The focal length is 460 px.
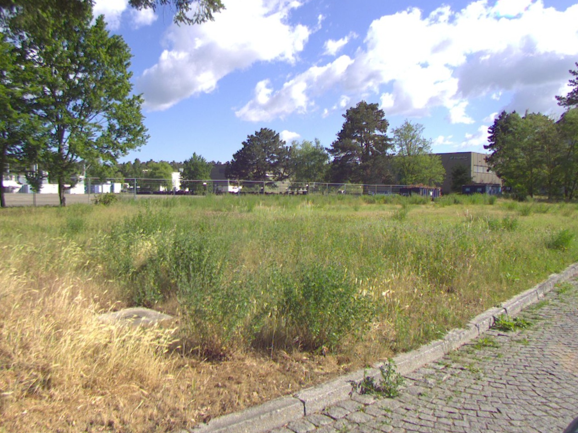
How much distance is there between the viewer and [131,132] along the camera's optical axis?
2677 cm

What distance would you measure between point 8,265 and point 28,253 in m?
0.85

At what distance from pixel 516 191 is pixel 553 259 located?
48.7 m

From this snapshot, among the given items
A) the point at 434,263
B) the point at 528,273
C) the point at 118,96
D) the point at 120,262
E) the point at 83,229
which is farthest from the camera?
the point at 118,96

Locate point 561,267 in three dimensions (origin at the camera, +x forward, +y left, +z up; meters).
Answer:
(9.34, -4.99, -0.88)

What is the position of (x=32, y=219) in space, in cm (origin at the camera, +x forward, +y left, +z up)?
(1727, 1036, -14)

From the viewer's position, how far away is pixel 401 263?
313 inches

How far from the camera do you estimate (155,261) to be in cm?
646

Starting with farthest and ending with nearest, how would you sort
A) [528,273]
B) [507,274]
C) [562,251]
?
[562,251]
[528,273]
[507,274]

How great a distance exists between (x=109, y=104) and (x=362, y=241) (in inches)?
746

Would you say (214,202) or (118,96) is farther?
(214,202)

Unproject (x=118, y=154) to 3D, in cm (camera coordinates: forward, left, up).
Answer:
(2811, 1105, 384)

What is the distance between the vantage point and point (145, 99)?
76.3 ft

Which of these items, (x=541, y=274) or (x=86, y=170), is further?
(x=86, y=170)

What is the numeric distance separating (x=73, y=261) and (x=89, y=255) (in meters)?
0.29

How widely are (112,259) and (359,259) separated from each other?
398cm

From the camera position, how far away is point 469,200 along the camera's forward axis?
41.0 metres

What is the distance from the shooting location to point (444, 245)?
27.1 feet

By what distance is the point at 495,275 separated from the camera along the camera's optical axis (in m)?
7.72

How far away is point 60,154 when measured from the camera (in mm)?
21745

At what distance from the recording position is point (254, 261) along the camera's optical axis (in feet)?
27.1

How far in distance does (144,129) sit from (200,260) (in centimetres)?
2330
